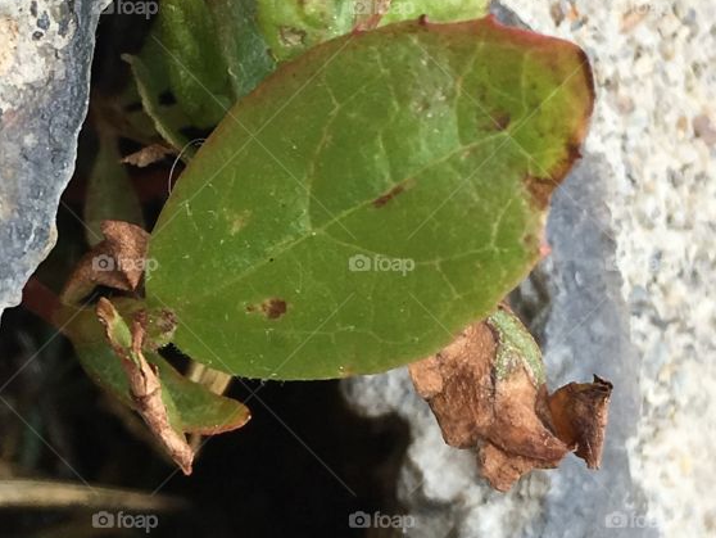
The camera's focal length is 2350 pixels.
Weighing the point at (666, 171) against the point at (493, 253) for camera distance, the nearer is the point at (493, 253).
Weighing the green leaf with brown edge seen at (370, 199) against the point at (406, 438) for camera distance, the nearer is the green leaf with brown edge seen at (370, 199).
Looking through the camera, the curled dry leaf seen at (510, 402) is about 21.3 centimetres away.
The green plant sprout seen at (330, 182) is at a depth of 19.6 centimetres.
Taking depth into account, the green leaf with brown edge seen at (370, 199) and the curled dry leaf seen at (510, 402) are 2.9 centimetres apart.
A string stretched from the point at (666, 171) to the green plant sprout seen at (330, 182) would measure 5.6 centimetres.
